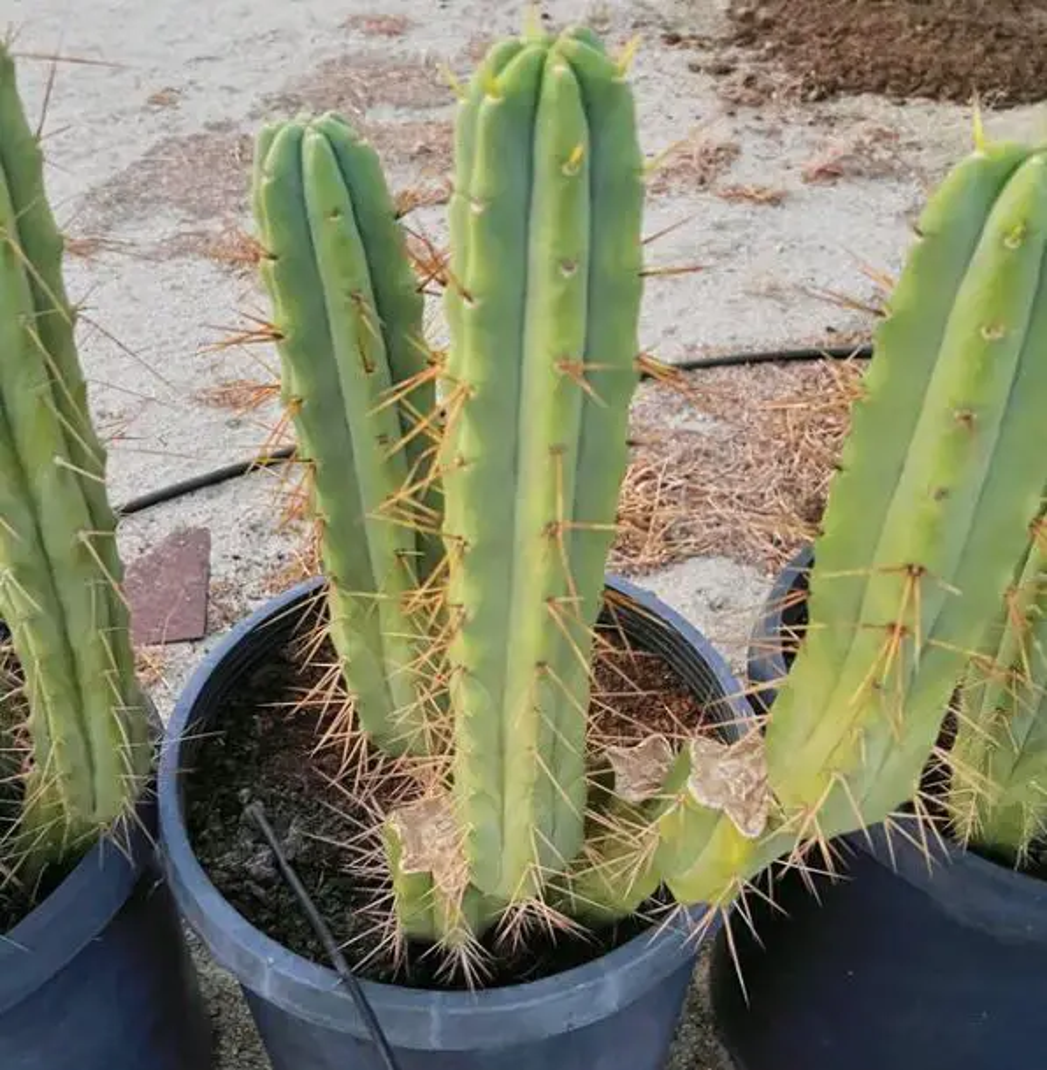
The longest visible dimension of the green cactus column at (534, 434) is 36.5 cm.
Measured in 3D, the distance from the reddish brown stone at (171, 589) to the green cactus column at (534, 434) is 75.0 cm.
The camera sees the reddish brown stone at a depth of 155.3 cm.
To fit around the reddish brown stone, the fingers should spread 6.4 cm.
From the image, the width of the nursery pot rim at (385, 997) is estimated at 26.4 cm.
